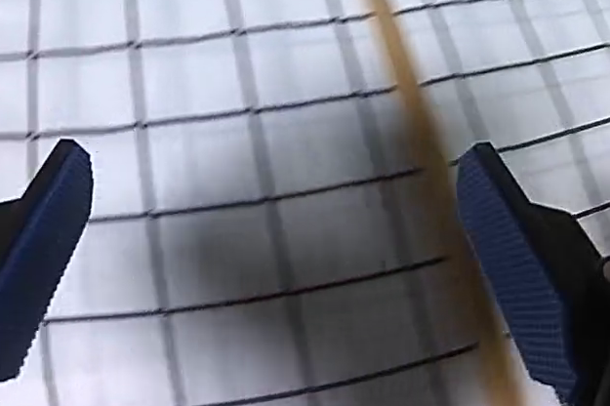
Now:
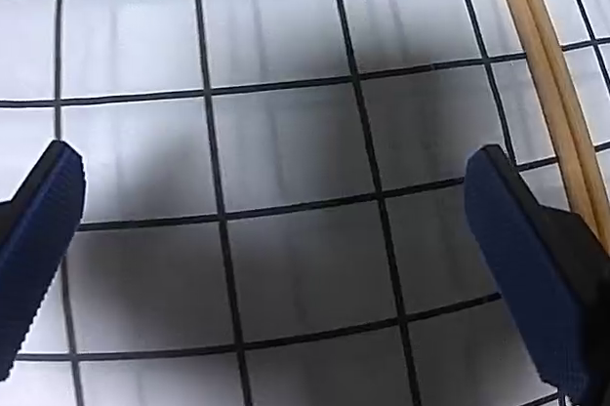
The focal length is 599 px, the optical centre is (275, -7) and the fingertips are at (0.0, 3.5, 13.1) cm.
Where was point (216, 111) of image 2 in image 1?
[157, 229]
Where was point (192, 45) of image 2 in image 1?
[136, 178]
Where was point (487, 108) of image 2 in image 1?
[378, 219]
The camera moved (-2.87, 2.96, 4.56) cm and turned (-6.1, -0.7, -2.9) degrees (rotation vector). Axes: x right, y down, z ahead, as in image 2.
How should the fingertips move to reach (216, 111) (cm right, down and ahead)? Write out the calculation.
In image 1: (157, 229)
Lens distortion: too large to triangulate
Estimated depth ≈ 17.9 cm
Right of the camera = (x - centre x) · depth / focal length = (216 - 275) · 17.9 / 599 = -1.8 cm
Down from the camera = (y - centre y) · depth / focal length = (111 - (-7)) · 17.9 / 599 = 3.5 cm
From the fingertips = (right, down, depth) - fingertips = (-1.8, 3.5, 17.9) - (0.0, 3.5, 13.1) = (-1.8, 0.0, 4.8) cm
Would closing now pinch that exact spot? no
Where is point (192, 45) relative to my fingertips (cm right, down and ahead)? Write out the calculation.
In image 1: (136, 178)
Lens distortion: too large to triangulate
Estimated depth ≈ 18.9 cm
Right of the camera = (x - centre x) · depth / focal length = (192 - 275) · 18.9 / 599 = -2.6 cm
Down from the camera = (y - centre y) · depth / focal length = (45 - (-7)) · 18.9 / 599 = 1.6 cm
From the fingertips = (right, down, depth) - fingertips = (-2.6, 1.6, 18.9) - (0.0, 3.5, 13.1) = (-2.6, -1.9, 5.8) cm
Would closing now pinch that exact spot? no
